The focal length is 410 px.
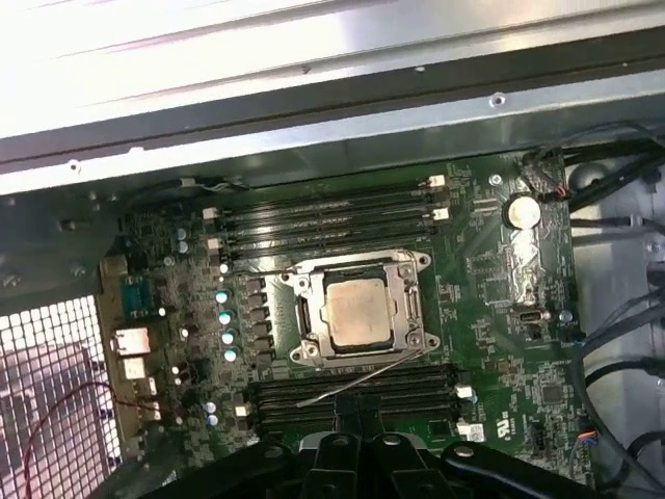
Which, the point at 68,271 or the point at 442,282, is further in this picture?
the point at 442,282

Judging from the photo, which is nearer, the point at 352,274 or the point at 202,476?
the point at 202,476

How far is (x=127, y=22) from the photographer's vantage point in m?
0.308

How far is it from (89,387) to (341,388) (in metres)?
0.157

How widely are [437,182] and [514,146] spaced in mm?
51

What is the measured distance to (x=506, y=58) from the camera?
0.121 meters

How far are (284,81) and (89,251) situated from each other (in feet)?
0.583

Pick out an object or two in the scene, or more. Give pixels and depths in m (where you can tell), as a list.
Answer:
- cpu cover (309, 315): 0.281 m
- thin wire locking lever (360, 379)

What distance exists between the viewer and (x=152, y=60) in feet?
1.009

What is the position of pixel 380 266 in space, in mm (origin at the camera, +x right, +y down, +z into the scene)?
(33, 8, 272)

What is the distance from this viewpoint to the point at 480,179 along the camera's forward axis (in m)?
0.268

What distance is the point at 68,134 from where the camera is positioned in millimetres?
135

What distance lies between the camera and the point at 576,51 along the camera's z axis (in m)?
0.118

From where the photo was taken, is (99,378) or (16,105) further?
(16,105)

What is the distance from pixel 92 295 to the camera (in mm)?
260

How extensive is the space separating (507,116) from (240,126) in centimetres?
8.3

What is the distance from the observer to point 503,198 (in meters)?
0.267

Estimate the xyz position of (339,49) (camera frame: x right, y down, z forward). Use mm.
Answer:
(7, -147, 295)
